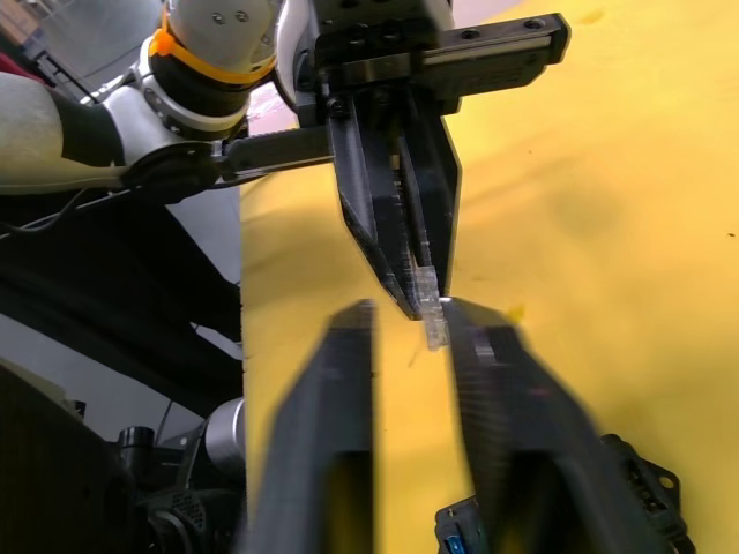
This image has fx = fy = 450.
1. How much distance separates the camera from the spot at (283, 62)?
Its depth is about 19 centimetres.
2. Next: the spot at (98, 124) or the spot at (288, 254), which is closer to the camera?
Closer: the spot at (98, 124)
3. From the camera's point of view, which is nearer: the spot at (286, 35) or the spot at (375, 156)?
the spot at (375, 156)
